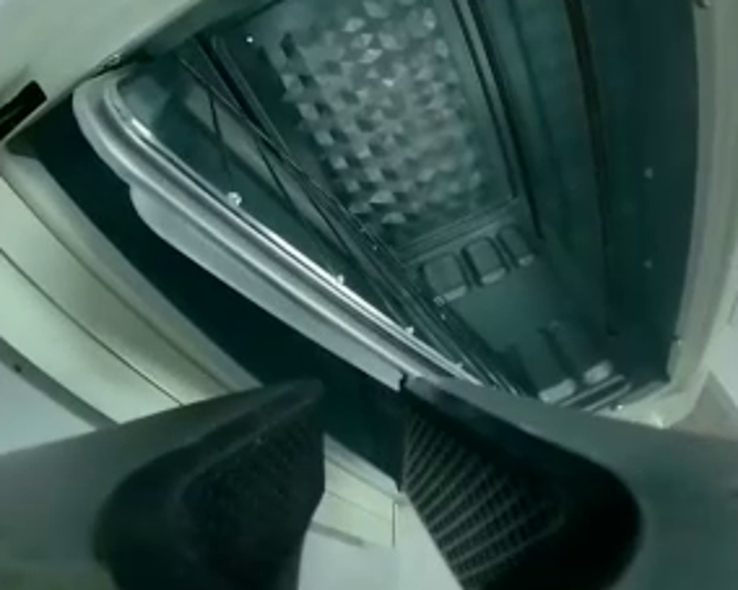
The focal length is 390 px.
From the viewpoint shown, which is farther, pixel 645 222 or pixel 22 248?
pixel 645 222

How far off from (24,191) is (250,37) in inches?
9.58

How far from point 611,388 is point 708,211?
0.549 ft

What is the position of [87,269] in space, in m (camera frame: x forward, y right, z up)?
(0.111, -0.091, 0.004)

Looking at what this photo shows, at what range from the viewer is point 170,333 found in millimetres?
140

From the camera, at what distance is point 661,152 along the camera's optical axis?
0.14 m

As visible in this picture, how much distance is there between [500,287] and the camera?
365 millimetres

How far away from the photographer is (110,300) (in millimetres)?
118

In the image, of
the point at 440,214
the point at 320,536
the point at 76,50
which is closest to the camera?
the point at 76,50

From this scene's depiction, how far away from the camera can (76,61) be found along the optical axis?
67 millimetres

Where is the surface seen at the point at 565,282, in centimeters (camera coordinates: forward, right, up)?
(33.2, 17.2, 0.5)

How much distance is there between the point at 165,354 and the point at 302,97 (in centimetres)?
25.3

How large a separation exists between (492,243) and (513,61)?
190 millimetres

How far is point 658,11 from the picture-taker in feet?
0.31

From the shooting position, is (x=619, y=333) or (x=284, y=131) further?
(x=284, y=131)

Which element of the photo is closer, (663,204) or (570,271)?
(663,204)

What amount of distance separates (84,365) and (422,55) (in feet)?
1.04

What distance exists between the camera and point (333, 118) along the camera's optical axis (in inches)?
12.51

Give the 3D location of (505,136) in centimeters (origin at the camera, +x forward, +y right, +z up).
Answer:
(33.2, 13.0, 14.2)

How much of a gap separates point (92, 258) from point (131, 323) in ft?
0.09

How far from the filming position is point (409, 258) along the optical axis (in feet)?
1.42

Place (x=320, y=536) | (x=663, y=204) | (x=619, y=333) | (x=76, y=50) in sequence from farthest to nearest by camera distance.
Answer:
(x=619, y=333) > (x=320, y=536) > (x=663, y=204) > (x=76, y=50)

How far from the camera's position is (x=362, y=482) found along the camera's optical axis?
0.849ft
